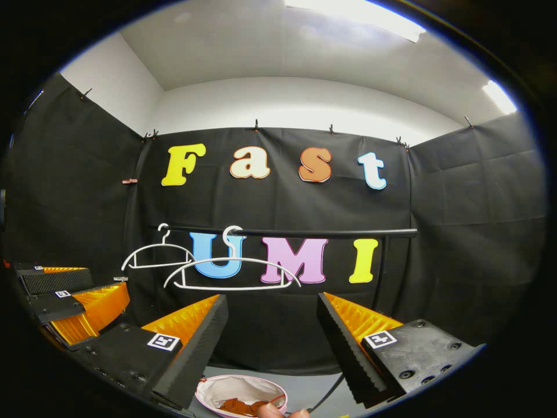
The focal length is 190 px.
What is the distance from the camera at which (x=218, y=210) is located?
0.985 m

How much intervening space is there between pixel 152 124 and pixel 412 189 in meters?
2.334

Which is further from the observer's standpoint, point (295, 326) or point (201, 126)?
point (201, 126)

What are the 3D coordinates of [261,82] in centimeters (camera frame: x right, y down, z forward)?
(-17.2, -161.7, 161.6)

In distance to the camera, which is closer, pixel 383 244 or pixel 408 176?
pixel 383 244

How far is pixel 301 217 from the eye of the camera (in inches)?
39.30

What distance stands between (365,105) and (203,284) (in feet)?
7.923

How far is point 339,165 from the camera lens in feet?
3.542

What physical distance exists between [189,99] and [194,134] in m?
0.874

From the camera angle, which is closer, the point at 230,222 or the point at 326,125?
the point at 230,222

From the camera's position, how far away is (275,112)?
58.04 inches

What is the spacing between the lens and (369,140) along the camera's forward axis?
1149mm

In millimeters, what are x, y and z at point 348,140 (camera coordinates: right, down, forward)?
(489, -535, 1140)

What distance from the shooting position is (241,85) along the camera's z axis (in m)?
1.558

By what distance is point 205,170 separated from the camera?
1.032 m

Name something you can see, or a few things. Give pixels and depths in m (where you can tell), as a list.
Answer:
- dark cable (328, 393)
- rail (304, 234): 0.372 m

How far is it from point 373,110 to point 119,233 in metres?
2.649

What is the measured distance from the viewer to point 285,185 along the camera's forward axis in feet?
3.408
